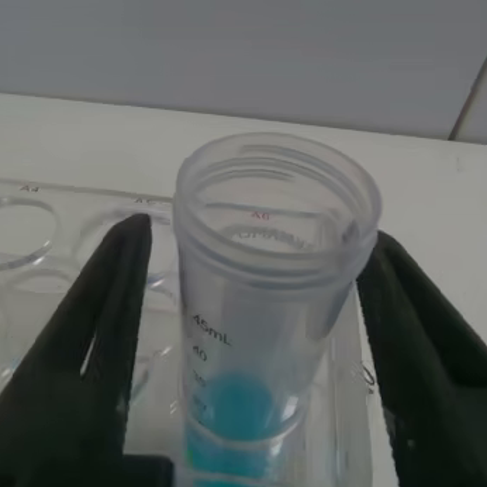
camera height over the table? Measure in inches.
approximately 6.5 in
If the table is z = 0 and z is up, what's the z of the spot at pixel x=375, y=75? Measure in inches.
approximately 1.5 in
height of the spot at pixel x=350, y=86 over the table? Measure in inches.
approximately 1.2 in
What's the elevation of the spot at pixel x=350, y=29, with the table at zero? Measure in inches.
approximately 2.5 in
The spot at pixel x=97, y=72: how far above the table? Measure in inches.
approximately 0.9 in
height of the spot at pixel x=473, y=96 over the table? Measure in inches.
approximately 1.3 in
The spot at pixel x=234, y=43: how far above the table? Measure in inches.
approximately 2.0 in
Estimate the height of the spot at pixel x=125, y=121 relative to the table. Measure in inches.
approximately 0.0 in
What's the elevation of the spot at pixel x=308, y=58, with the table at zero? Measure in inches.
approximately 1.8 in
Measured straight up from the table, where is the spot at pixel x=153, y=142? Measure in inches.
approximately 0.0 in
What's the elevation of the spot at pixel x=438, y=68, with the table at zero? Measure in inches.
approximately 1.9 in
